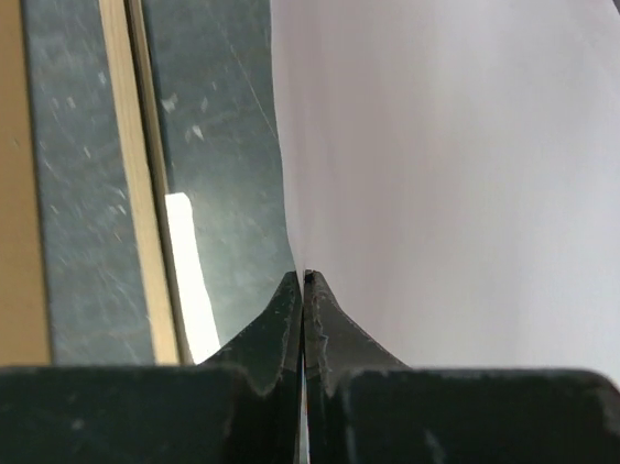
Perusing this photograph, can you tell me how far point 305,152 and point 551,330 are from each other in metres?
0.17

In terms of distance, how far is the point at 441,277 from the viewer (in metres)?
0.27

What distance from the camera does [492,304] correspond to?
0.27 m

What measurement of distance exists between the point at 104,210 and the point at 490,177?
24.2 cm

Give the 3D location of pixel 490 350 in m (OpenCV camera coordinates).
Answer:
(0.104, 0.068, 0.275)

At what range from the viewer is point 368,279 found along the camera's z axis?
0.28 metres

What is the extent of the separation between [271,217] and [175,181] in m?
0.07

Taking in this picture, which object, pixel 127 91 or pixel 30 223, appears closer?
pixel 127 91

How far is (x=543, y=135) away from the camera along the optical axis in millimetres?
264

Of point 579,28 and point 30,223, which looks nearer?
point 579,28

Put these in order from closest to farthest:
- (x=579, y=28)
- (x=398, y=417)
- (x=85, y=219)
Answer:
1. (x=398, y=417)
2. (x=579, y=28)
3. (x=85, y=219)

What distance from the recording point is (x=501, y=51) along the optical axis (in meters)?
0.26

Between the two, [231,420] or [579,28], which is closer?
[231,420]

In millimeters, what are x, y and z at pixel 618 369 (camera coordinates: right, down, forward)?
(175, 78, 269)

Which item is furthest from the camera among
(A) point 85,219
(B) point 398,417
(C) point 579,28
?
(A) point 85,219

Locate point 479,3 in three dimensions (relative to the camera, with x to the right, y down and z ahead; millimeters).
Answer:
(94, -127, 262)

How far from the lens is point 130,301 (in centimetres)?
32.1

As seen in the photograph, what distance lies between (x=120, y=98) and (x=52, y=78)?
5.7 centimetres

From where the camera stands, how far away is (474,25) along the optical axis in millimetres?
263

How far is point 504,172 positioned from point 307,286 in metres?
0.18

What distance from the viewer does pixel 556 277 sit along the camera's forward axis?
27.0cm

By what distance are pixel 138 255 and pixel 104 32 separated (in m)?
0.14

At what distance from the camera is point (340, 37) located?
27.1 cm
